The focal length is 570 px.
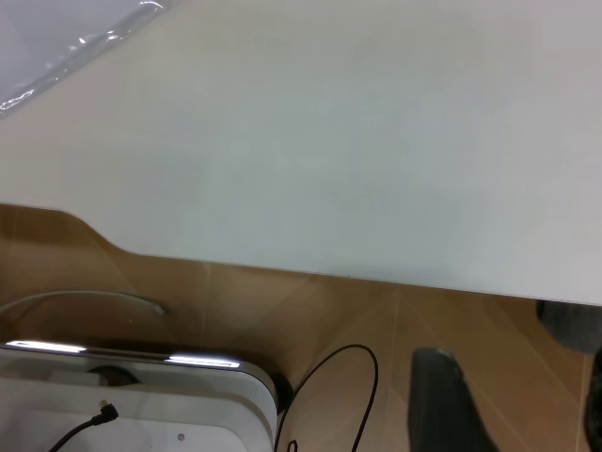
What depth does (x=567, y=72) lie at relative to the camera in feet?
1.38

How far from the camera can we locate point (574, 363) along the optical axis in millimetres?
1144

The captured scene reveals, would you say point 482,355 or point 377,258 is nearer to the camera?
point 377,258

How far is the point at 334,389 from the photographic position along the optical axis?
3.750 feet

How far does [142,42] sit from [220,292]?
2.517ft

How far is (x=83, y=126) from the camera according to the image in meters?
0.43

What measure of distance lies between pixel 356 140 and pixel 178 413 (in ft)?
1.90

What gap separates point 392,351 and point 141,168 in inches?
32.81

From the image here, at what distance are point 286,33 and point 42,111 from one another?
0.19 meters

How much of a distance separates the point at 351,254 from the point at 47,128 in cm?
24.4

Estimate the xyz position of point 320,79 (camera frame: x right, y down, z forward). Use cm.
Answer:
(1.8, -11.2, 42.3)

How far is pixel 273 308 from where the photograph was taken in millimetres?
1145

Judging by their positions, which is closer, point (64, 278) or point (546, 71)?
point (546, 71)

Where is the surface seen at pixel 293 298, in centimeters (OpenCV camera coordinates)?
(-0.4, 13.5, 114.6)

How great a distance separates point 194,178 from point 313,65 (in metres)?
0.12

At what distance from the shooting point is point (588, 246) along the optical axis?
1.377ft

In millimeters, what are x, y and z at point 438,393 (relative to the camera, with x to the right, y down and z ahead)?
(25, 29, 102)

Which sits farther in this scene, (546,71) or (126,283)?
(126,283)

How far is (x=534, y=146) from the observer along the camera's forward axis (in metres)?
0.42

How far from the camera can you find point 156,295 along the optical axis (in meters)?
1.15

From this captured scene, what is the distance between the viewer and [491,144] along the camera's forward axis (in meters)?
0.42
